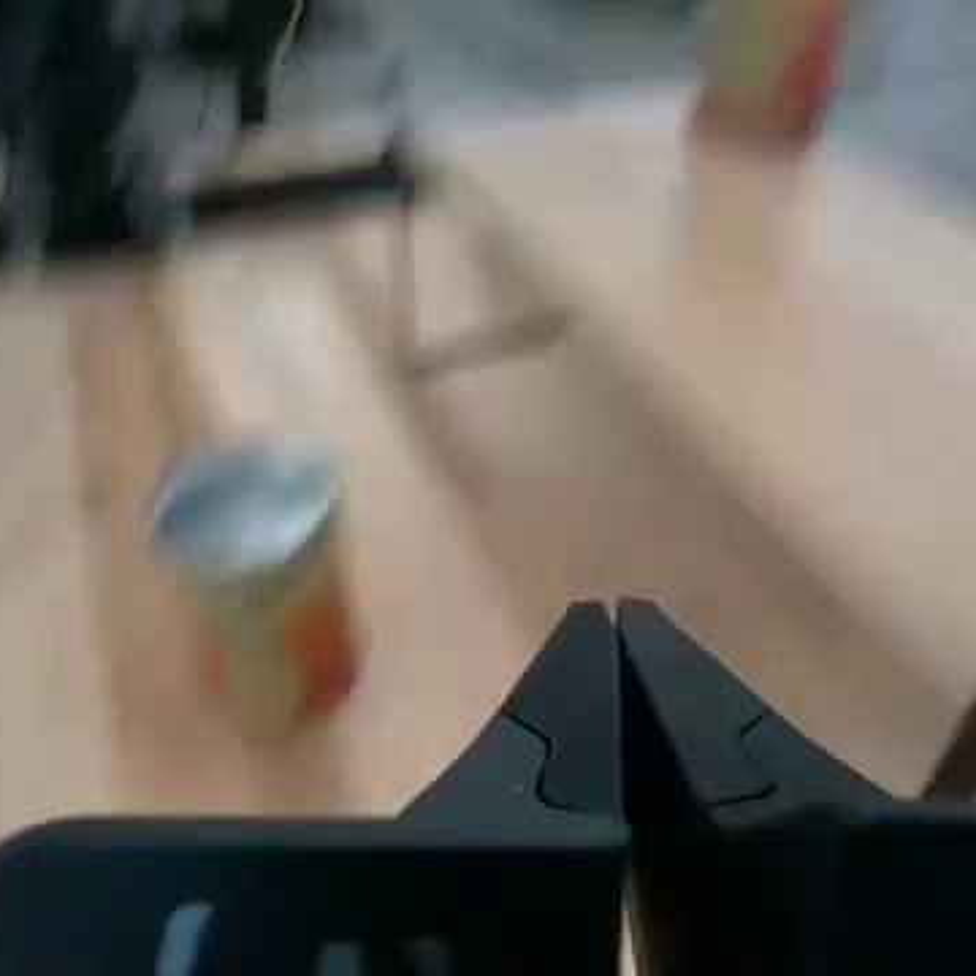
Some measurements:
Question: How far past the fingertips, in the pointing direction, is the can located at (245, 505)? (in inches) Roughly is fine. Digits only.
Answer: 8

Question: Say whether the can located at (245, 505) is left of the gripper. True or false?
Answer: true

